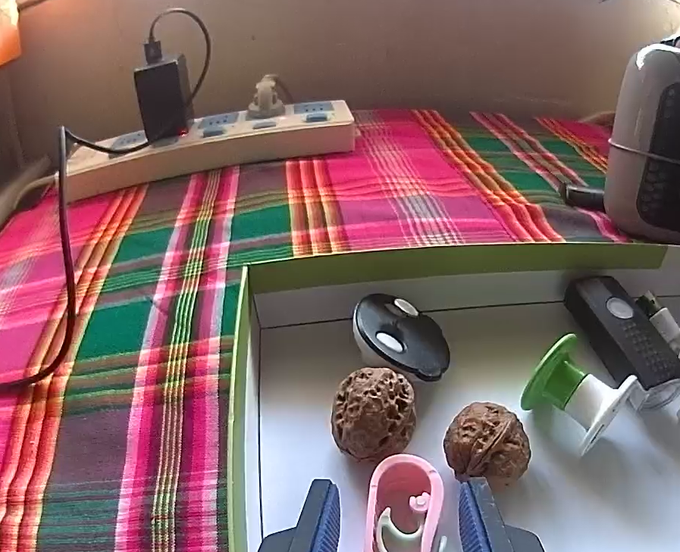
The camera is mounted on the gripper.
The distance of the slim black remote at column 625, row 332 from the green spool at column 566, row 387 is about 0.046 m.
The distance of the round black remote at column 399, row 336 from the pink clip at column 403, row 541 is about 0.075 m.
The distance of the power strip at column 216, row 143 from the point at column 600, row 43 is about 0.448 m.
